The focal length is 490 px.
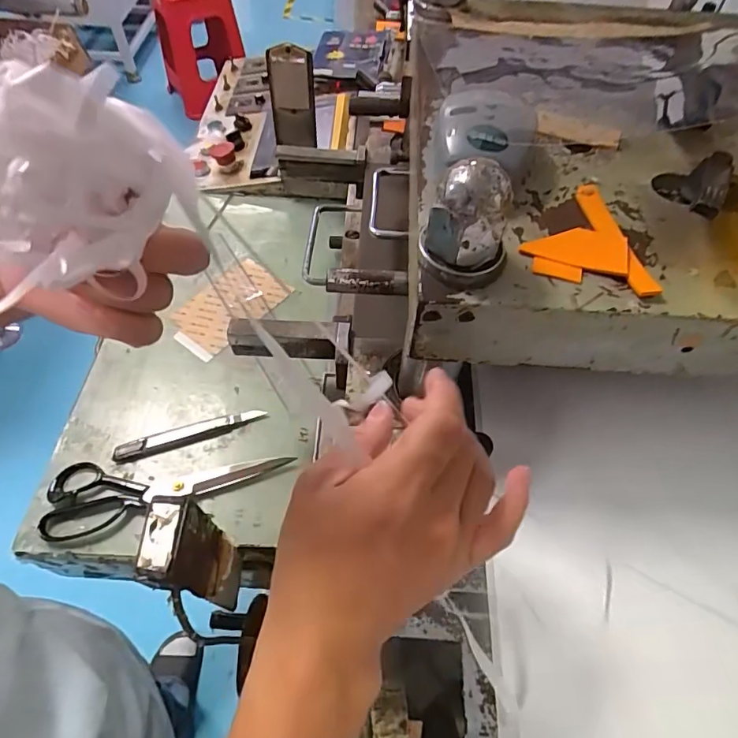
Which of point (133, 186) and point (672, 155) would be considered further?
point (672, 155)

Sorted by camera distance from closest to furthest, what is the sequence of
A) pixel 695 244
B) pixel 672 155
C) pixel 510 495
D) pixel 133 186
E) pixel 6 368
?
pixel 133 186 → pixel 510 495 → pixel 695 244 → pixel 672 155 → pixel 6 368

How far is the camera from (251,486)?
0.515m

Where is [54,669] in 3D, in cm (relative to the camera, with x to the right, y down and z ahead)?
(-20.7, 19.8, 32.1)

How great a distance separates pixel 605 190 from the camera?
34.2cm

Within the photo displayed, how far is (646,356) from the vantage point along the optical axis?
31.4cm

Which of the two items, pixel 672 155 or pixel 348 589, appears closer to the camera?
pixel 348 589

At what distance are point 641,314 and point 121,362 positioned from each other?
568 mm

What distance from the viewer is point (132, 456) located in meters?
0.531

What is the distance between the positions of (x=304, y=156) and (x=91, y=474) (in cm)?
43.8

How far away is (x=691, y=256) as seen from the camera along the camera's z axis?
311mm

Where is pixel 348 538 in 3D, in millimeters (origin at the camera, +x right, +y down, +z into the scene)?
(-8, 70, 200)

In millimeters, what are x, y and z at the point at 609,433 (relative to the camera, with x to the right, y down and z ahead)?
(201, 54, 407)

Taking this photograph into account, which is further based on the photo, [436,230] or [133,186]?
[436,230]

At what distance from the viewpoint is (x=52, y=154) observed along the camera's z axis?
13.9 centimetres

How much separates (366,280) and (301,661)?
270mm

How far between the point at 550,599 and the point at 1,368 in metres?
1.815

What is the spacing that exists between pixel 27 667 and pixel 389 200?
545 mm

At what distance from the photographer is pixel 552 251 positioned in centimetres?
30.6

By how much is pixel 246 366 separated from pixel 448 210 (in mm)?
398

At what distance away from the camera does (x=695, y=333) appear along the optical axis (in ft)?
0.966

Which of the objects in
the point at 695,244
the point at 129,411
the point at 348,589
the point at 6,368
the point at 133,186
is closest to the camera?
the point at 133,186

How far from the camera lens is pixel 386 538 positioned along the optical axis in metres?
0.197
